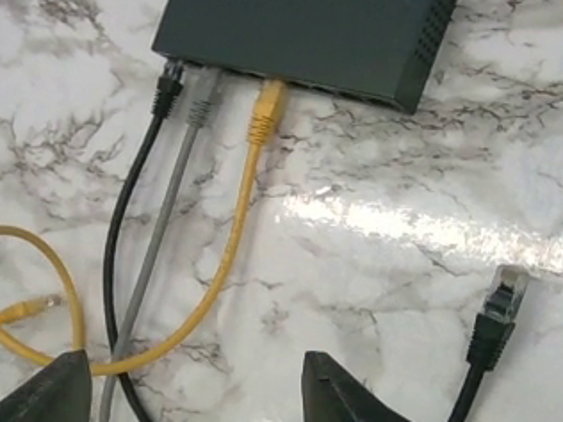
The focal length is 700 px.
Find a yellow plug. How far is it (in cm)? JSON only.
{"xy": [275, 93], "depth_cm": 35.6}
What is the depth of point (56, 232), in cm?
46.5
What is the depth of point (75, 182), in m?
0.460
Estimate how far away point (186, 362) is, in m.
0.388
